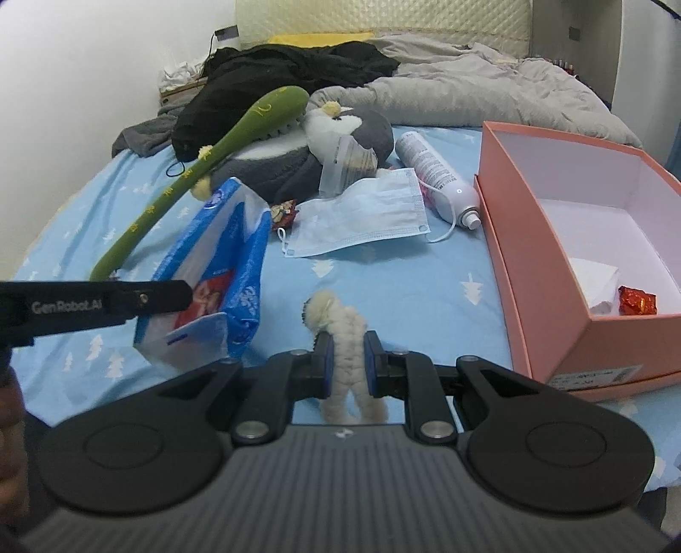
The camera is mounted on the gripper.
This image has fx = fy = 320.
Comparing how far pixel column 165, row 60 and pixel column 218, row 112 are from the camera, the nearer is pixel column 218, row 112.
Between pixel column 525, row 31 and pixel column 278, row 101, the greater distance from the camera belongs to pixel column 525, row 31.
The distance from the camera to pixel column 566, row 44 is forty-nine inches.
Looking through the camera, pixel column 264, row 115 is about sixteen inches away.
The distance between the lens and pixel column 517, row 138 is fourteen inches.
